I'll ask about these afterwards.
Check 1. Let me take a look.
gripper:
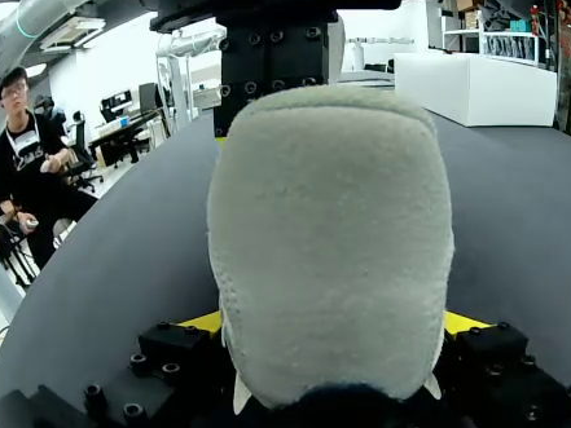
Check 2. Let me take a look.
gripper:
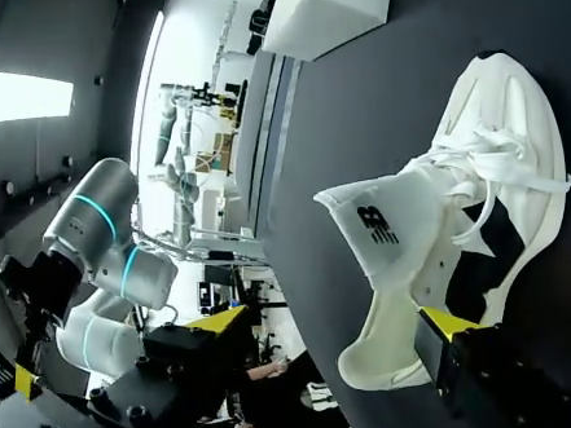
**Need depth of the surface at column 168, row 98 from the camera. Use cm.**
141.9

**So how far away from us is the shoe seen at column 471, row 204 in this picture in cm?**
13.4

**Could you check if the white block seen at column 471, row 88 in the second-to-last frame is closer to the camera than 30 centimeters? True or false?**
false

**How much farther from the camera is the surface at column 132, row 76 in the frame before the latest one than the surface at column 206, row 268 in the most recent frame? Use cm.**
174.6

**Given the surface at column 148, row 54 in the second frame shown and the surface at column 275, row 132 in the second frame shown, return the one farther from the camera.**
surface at column 148, row 54 in the second frame shown

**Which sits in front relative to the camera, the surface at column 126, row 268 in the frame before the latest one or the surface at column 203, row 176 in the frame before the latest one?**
surface at column 126, row 268 in the frame before the latest one

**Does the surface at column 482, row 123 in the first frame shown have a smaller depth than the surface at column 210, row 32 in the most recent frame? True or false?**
true

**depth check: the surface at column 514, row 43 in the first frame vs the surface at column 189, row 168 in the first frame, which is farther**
surface at column 514, row 43 in the first frame

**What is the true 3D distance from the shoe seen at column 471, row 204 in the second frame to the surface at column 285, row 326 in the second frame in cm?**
377.8

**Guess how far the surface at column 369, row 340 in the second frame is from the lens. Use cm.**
19.5

